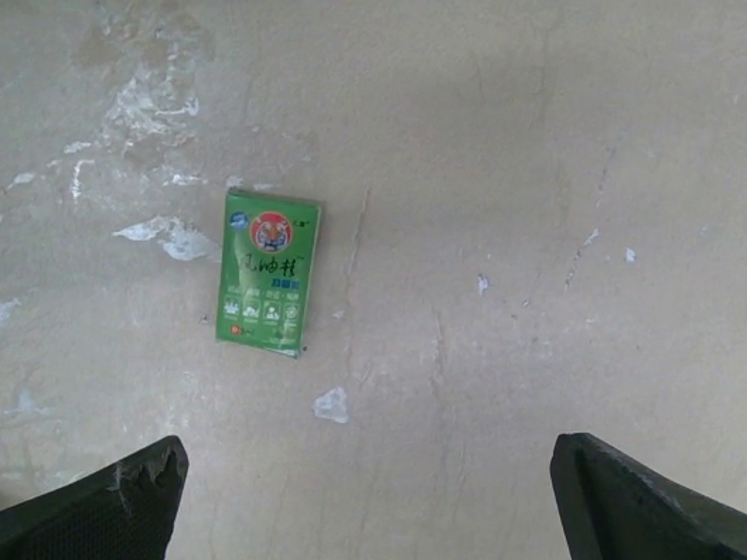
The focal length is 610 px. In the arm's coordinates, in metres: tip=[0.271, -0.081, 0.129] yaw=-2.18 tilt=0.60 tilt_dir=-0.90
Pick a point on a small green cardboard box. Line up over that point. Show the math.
Small green cardboard box: at (272, 222)
Where the gripper would land: (338, 332)
Offset right in the picture ≈ -0.025 m
Offset up in the picture ≈ 0.048 m
Picture right, in the arm's axes = (cos(yaw), sin(yaw)) = (cos(-2.18), sin(-2.18)) = (-0.572, -0.820)
Picture up, in the arm's axes = (-sin(yaw), cos(yaw)) = (0.820, -0.572)
Move = offset right × picture right + offset up × picture up = -0.025 × (-0.572, -0.820) + 0.048 × (0.820, -0.572) = (0.054, -0.007) m
Goal = tip + move = (0.271, -0.081) + (0.054, -0.007) = (0.325, -0.088) m
Length of the move = √(0.054² + (-0.007)²) = 0.054 m
Lined up already (within 0.02 m)? 0.054 ≥ 0.02, so no
